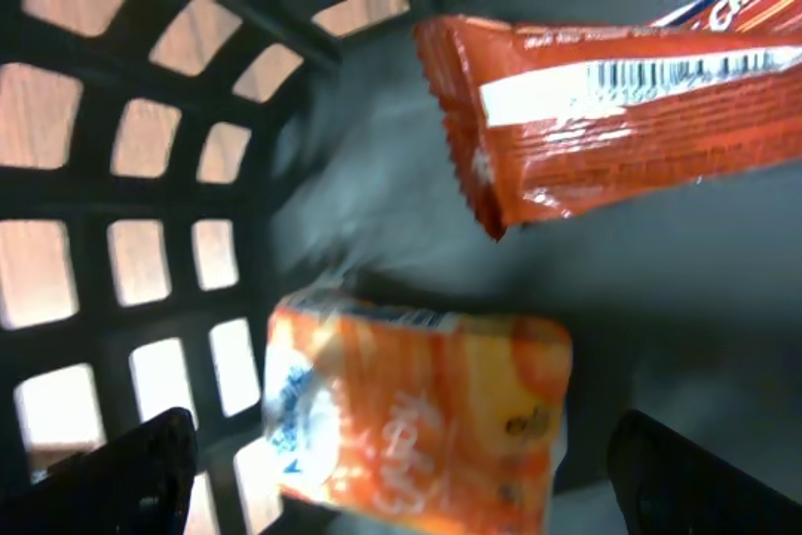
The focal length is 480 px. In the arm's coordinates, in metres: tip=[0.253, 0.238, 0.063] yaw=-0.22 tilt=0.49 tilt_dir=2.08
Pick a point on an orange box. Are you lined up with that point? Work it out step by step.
Orange box: at (418, 409)
Where the gripper would land: (413, 415)
Error right in the image ~ 0.001 m
Error up in the image ~ 0.001 m
Image right, in the arm's axes = (cos(yaw), sin(yaw)) = (cos(-0.22), sin(-0.22)) = (0.976, -0.218)
Image up, in the arm's axes = (-sin(yaw), cos(yaw)) = (0.218, 0.976)
Move = error right * image right + error up * image up = 0.001 * (0.976, -0.218) + 0.001 * (0.218, 0.976) = (0.001, 0.001) m
Goal = tip + move = (0.253, 0.238) + (0.001, 0.001) = (0.254, 0.239) m
Length of the move = sqrt(0.001**2 + 0.001**2) = 0.001 m
Lined up (within 0.02 m)? 0.001 < 0.02, so yes
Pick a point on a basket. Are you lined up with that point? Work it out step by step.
Basket: at (100, 254)
Where the gripper would land: (413, 415)
Error right in the image ~ -0.065 m
Error up in the image ~ 0.035 m
Image right, in the arm's axes = (cos(yaw), sin(yaw)) = (cos(-0.22), sin(-0.22)) = (0.976, -0.218)
Image up, in the arm's axes = (-sin(yaw), cos(yaw)) = (0.218, 0.976)
Move = error right * image right + error up * image up = -0.065 * (0.976, -0.218) + 0.035 * (0.218, 0.976) = (-0.056, 0.048) m
Goal = tip + move = (0.253, 0.238) + (-0.056, 0.048) = (0.197, 0.286) m
Length of the move = sqrt((-0.056)**2 + 0.048**2) = 0.074 m
Lined up (within 0.02 m)? 0.074 >= 0.02, so no
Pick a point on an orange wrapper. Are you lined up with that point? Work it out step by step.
Orange wrapper: at (618, 103)
Where the gripper would land: (413, 415)
Error right in the image ~ 0.039 m
Error up in the image ~ 0.065 m
Image right, in the arm's axes = (cos(yaw), sin(yaw)) = (cos(-0.22), sin(-0.22)) = (0.976, -0.218)
Image up, in the arm's axes = (-sin(yaw), cos(yaw)) = (0.218, 0.976)
Move = error right * image right + error up * image up = 0.039 * (0.976, -0.218) + 0.065 * (0.218, 0.976) = (0.052, 0.055) m
Goal = tip + move = (0.253, 0.238) + (0.052, 0.055) = (0.305, 0.293) m
Length of the move = sqrt(0.052**2 + 0.055**2) = 0.076 m
Lined up (within 0.02 m)? 0.076 >= 0.02, so no
